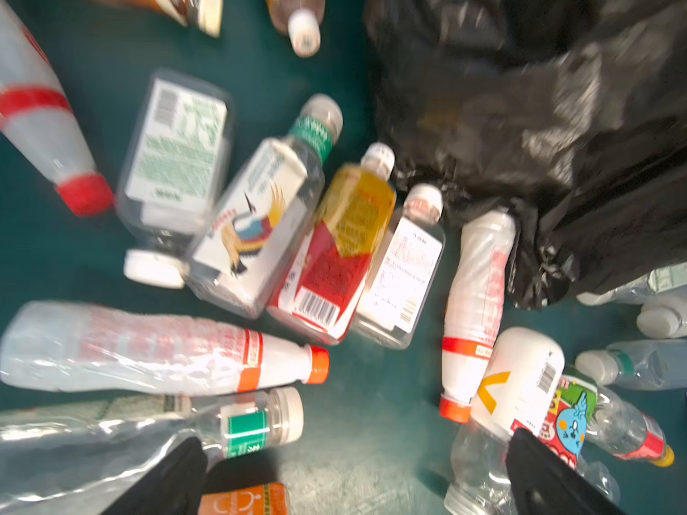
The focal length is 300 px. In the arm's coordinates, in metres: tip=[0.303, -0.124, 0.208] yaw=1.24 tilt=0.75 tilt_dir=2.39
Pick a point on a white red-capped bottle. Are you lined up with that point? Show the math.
White red-capped bottle: at (476, 296)
Where the gripper would land if it went straight down: (281, 377)
Error right in the image: about 0.188 m
Error up in the image: about 0.063 m
Image right, in the arm's axes = (cos(yaw), sin(yaw)) = (cos(1.24), sin(1.24)) = (0.325, 0.946)
Image up, in the arm's axes = (-sin(yaw), cos(yaw)) = (-0.946, 0.325)
Move = error right * image right + error up * image up = 0.188 * (0.325, 0.946) + 0.063 * (-0.946, 0.325) = (0.002, 0.198) m
New position = tip + move = (0.303, -0.124) + (0.002, 0.198) = (0.305, 0.074) m
Distance to move = sqrt(0.002^2 + 0.198^2) = 0.198 m
Lined up (within 0.02 m)? 0.198 >= 0.02, so no
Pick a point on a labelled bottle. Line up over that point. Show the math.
Labelled bottle: at (241, 255)
Where the gripper would land if it went straight down: (281, 377)
Error right in the image: about -0.036 m
Error up in the image: about 0.082 m
Image right, in the arm's axes = (cos(yaw), sin(yaw)) = (cos(1.24), sin(1.24)) = (0.325, 0.946)
Image up, in the arm's axes = (-sin(yaw), cos(yaw)) = (-0.946, 0.325)
Move = error right * image right + error up * image up = -0.036 * (0.325, 0.946) + 0.082 * (-0.946, 0.325) = (-0.089, -0.007) m
New position = tip + move = (0.303, -0.124) + (-0.089, -0.007) = (0.214, -0.131) m
Distance to move = sqrt((-0.089)^2 + (-0.007)^2) = 0.089 m
Lined up to begin with (within 0.02 m)? 0.089 >= 0.02, so no
